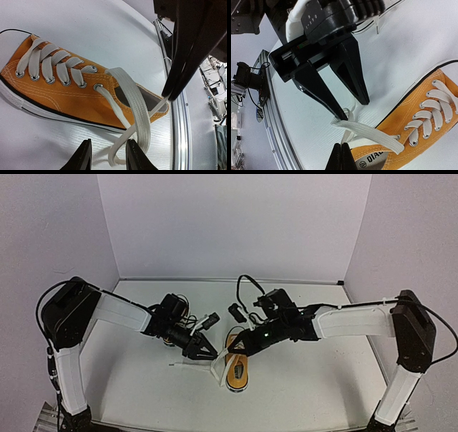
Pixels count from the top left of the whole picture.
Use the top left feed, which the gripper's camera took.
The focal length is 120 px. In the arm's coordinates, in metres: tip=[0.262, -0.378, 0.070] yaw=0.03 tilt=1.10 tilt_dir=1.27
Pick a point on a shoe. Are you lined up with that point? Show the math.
Shoe: pixel (60, 92)
Where the gripper would land if lowered straight down: (84, 145)
Gap right in the image ≈ -0.046 m
Gap up in the image ≈ 0.048 m
Image right, in the arm's axes = (cos(yaw), sin(yaw)) = (cos(0.03), sin(0.03)) = (1.000, 0.030)
Image up, in the arm's axes = (-sin(yaw), cos(yaw)) = (-0.030, 1.000)
Move = gap right * image right + gap up * image up = -0.046 * (1.000, 0.030) + 0.048 * (-0.030, 1.000) = (-0.047, 0.047) m
Target = tip + move = (0.262, -0.378) + (-0.047, 0.047) = (0.215, -0.331) m
Length of the move = sqrt((-0.047)^2 + 0.047^2) = 0.066 m
Lined up (within 0.02 m)? 0.066 >= 0.02, so no
